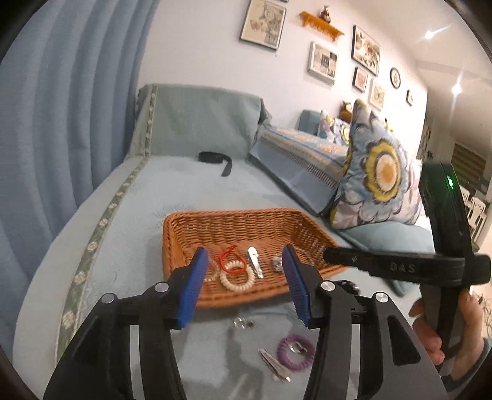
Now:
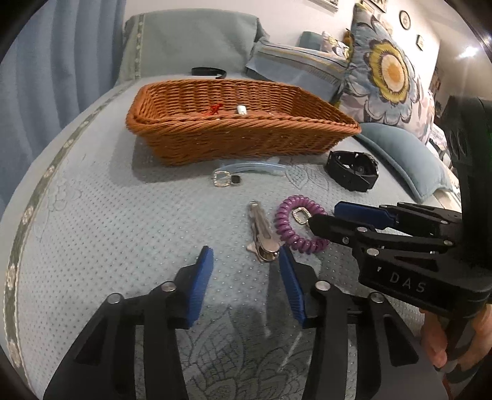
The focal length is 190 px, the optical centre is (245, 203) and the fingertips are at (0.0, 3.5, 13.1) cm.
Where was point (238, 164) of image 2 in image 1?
[250, 312]
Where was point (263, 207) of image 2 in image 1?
[268, 351]
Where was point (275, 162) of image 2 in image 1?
[278, 306]
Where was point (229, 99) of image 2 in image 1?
[240, 229]
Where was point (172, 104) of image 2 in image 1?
[190, 234]
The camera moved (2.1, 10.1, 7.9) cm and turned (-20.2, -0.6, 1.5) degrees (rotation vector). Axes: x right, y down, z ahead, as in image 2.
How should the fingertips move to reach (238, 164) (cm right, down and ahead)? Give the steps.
Same point in image 1: (250, 312)
Lens distortion: too large to triangulate
Depth ≈ 18.8 cm
Right of the camera ≈ -0.8 cm
Down from the camera ≈ -4.0 cm
From the fingertips = (right, down, depth) - fingertips = (-0.8, -4.0, 18.8) - (0.0, 3.5, 13.1) = (-0.8, -7.5, 5.7) cm
Would the fingertips close on that exact spot? no
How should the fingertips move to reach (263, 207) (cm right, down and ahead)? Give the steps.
Same point in image 1: (268, 351)
Lens distortion: too large to triangulate
Depth ≈ 16.7 cm
Right of the camera = (x - centre x) · depth / focal length = (263 - 245) · 16.7 / 190 = 1.6 cm
Down from the camera = (y - centre y) · depth / focal length = (207 - 203) · 16.7 / 190 = 0.4 cm
From the fingertips = (right, down, depth) - fingertips = (1.6, 0.4, 16.7) - (0.0, 3.5, 13.1) = (1.6, -3.1, 3.6) cm
Would the fingertips close on that exact spot? no
